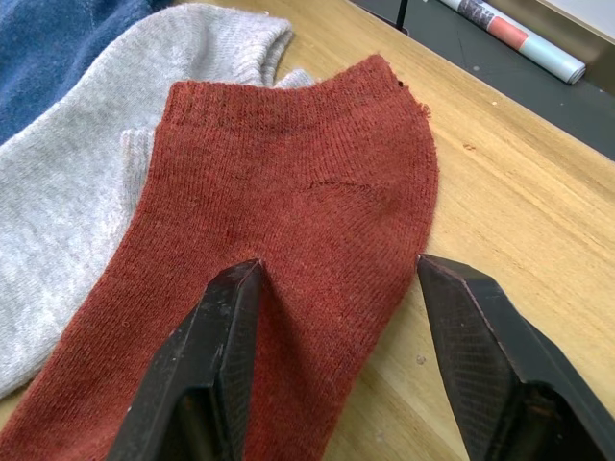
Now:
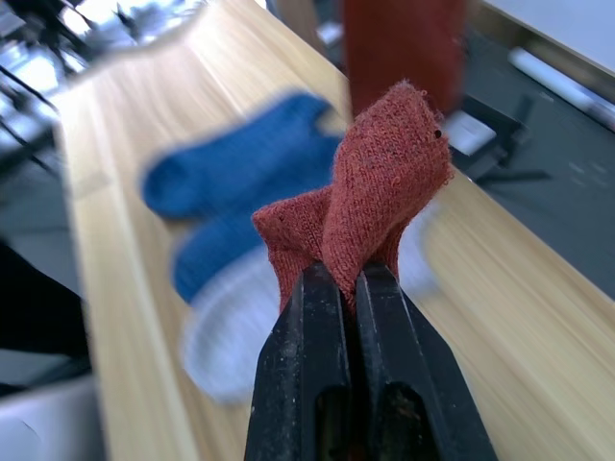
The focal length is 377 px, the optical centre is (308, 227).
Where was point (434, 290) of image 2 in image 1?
hidden
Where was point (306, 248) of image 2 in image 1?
moved
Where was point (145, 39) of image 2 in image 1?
out of view
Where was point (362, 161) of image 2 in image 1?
moved
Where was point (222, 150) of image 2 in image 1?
out of view
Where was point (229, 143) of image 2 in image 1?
out of view
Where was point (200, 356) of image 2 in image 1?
out of view
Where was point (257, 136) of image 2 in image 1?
out of view
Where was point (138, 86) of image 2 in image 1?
out of view
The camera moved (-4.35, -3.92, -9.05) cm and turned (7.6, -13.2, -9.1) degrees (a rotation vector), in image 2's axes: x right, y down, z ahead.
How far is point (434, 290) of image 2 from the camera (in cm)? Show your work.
Same point in image 1: hidden, so can't triangulate
Depth by eye ~ 23.4 cm
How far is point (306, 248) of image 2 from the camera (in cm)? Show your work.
Same point in image 1: it moved, so can't triangulate
Depth by eye ~ 9.8 cm
